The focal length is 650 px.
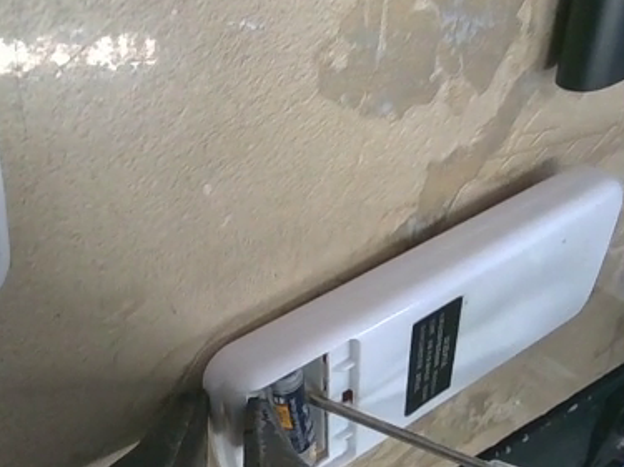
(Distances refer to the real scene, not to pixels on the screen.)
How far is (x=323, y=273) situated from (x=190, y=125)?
0.185 ft

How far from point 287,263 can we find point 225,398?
0.032 meters

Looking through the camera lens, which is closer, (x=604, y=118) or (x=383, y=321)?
(x=383, y=321)

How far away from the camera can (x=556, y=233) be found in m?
0.179

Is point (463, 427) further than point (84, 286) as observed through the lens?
Yes

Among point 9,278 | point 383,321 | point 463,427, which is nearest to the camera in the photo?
point 9,278

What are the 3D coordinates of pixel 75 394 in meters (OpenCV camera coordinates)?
(-0.046, 0.031, 0.121)

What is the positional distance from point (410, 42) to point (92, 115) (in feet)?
0.225

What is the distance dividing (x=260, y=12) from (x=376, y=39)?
2.9 centimetres

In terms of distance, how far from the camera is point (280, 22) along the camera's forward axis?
0.375 feet

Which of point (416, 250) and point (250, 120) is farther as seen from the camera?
point (416, 250)

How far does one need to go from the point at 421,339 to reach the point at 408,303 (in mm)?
15

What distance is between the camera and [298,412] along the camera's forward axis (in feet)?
0.475

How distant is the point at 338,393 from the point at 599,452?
0.314 meters

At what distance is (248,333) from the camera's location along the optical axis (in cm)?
14.3

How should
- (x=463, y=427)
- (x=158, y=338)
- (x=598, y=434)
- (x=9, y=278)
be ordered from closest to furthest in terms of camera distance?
(x=9, y=278), (x=158, y=338), (x=463, y=427), (x=598, y=434)

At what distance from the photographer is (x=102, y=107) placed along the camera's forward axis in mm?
99

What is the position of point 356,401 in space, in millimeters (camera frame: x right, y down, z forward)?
(11, 41, 158)

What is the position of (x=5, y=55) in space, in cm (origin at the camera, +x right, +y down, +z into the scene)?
(-4.1, -2.4, 8.7)

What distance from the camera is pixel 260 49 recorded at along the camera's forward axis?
4.48 inches

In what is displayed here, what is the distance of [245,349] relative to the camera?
138 mm

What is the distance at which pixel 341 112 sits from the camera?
0.438ft

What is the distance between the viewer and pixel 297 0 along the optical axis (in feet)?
0.375
